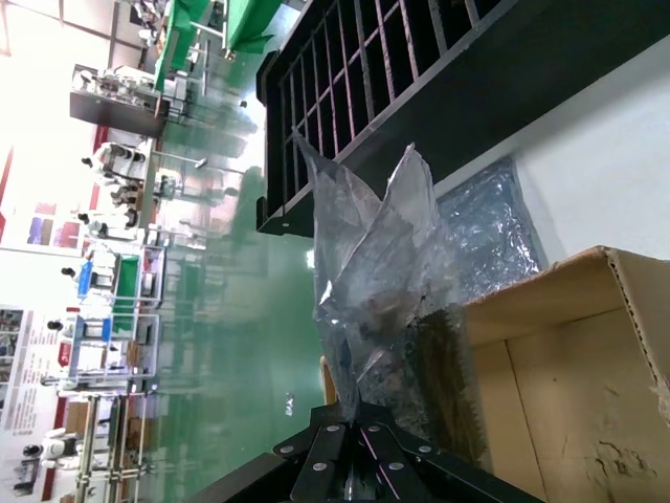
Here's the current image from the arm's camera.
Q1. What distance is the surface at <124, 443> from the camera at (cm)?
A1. It's roughly 556.9 cm from the lens.

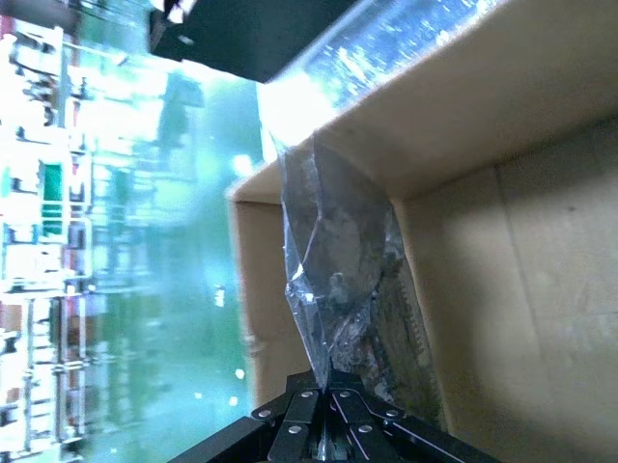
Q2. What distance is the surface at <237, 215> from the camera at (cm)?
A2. It's roughly 27.8 cm from the lens.

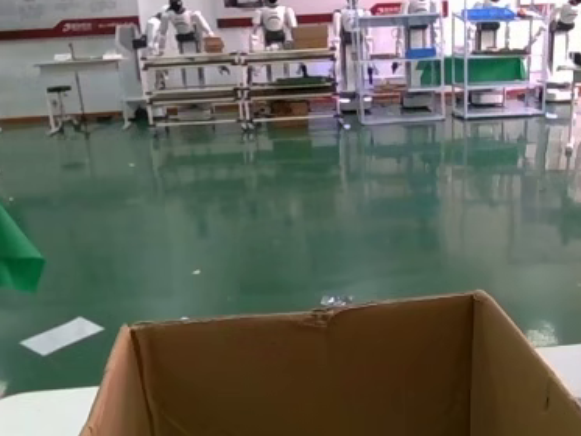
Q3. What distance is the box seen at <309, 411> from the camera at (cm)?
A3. It's roughly 43.2 cm from the lens.

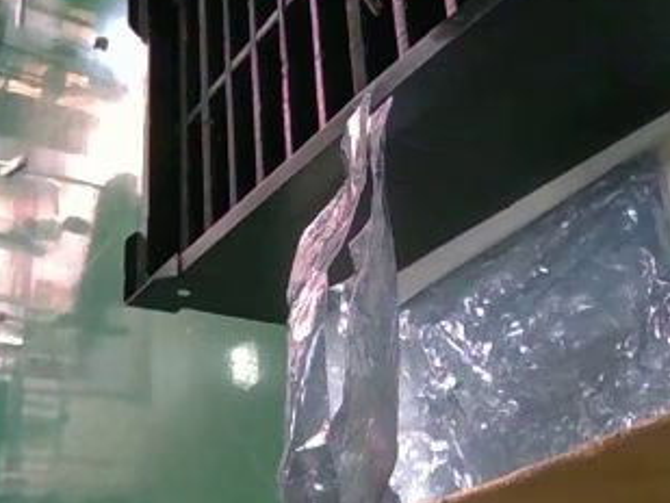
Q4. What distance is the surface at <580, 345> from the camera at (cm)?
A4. It's roughly 48.9 cm from the lens.

